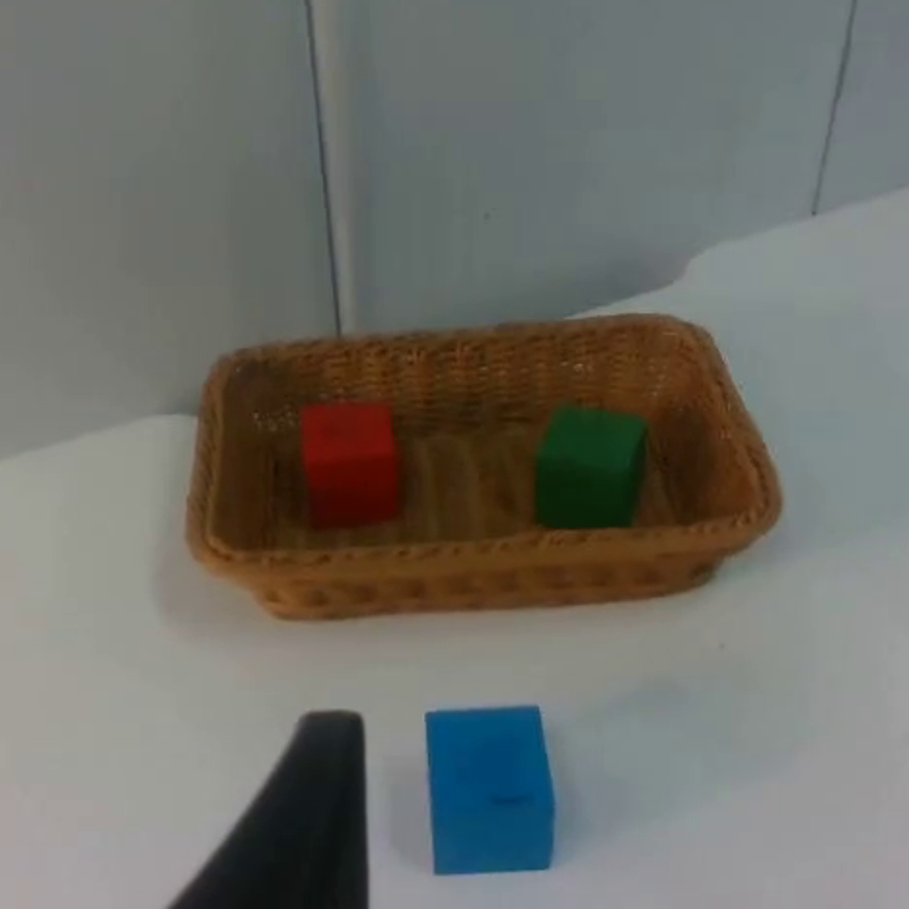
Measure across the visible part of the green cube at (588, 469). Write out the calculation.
Physical size ≈ 5.7 cm
Edges: (535, 465), (644, 474)
Size in the image = √((644 - 535)² + (474 - 465)²) = 109 px
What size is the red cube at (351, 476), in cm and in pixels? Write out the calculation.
Physical size ≈ 6.6 cm
Edges: (347, 404), (354, 524)
Size in the image = √((354 - 347)² + (524 - 404)²) = 120 px
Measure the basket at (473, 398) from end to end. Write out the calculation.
Physical size ≈ 29.1 cm
Edges: (191, 493), (764, 446)
Size in the image = √((764 - 191)² + (493 - 446)²) = 575 px
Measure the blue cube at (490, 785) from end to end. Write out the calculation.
Physical size ≈ 6.6 cm
Edges: (487, 708), (495, 871)
Size in the image = √((495 - 487)² + (871 - 708)²) = 163 px
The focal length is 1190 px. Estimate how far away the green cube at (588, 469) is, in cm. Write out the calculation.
Depth = focal length × physical size / size in the image = 1190 × 5.7 / 109 = 62.2 cm
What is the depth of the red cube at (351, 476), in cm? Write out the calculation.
Depth = focal length × physical size / size in the image = 1190 × 6.6 / 120 = 65.5 cm
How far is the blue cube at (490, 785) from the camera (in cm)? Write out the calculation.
Depth = focal length × physical size / size in the image = 1190 × 6.6 / 163 = 48.2 cm
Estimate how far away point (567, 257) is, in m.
0.838
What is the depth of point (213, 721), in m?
0.566
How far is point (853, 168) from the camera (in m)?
0.919
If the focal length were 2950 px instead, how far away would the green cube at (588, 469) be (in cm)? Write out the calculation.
Depth = focal length × physical size / size in the image = 2950 × 5.7 / 109 = 154.3 cm
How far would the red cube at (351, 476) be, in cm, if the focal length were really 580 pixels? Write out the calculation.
Depth = focal length × physical size / size in the image = 580 × 6.6 / 120 = 31.9 cm
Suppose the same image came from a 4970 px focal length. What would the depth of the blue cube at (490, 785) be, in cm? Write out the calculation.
Depth = focal length × physical size / size in the image = 4970 × 6.6 / 163 = 201.2 cm
